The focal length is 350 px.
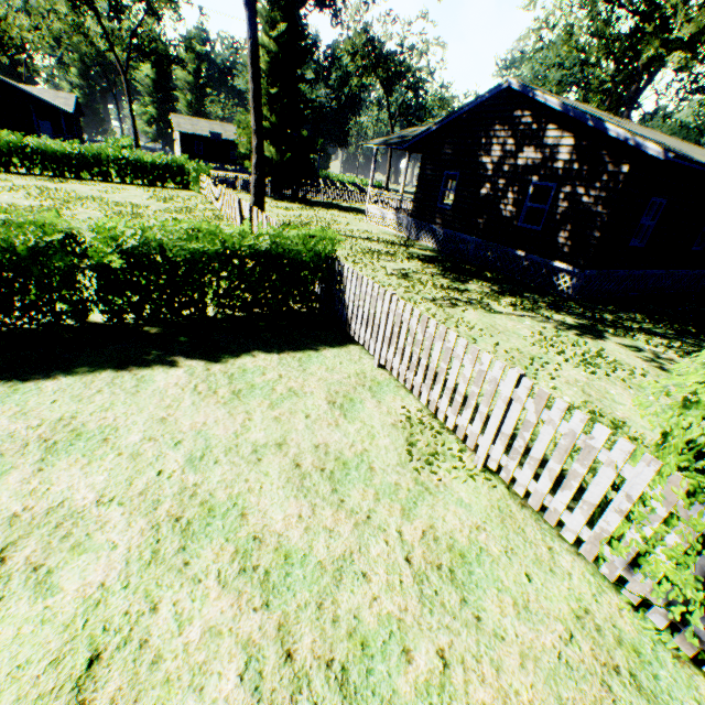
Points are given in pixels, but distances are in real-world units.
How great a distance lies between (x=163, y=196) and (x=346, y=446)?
23.5 meters

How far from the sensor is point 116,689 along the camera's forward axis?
2211mm

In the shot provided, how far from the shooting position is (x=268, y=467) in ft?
12.9

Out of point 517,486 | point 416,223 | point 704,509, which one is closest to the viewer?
point 704,509

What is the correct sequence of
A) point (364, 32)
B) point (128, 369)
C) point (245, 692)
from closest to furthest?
1. point (245, 692)
2. point (128, 369)
3. point (364, 32)

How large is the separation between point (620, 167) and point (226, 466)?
13520 millimetres

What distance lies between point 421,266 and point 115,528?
42.3ft

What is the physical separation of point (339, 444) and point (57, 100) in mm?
61929

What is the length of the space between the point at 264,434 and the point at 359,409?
142cm

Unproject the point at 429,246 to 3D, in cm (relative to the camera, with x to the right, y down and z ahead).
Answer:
(403, -560, 1856)

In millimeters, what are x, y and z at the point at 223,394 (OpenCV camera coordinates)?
(-1836, 602, 5000)

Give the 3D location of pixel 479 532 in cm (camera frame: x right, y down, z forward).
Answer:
(129, 182, 356)

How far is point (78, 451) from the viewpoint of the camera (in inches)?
150

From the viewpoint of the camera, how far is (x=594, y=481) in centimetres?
314

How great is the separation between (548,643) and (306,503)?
2.28 meters

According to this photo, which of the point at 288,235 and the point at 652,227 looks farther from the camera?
the point at 652,227

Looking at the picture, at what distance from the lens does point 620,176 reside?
35.0 feet

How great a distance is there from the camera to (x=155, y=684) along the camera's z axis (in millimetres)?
2254

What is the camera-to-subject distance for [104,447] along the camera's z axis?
12.7 feet

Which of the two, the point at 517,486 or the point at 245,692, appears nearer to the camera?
the point at 245,692

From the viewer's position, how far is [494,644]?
2701mm

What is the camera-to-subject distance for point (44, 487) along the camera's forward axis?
337 cm

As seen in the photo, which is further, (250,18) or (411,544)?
(250,18)
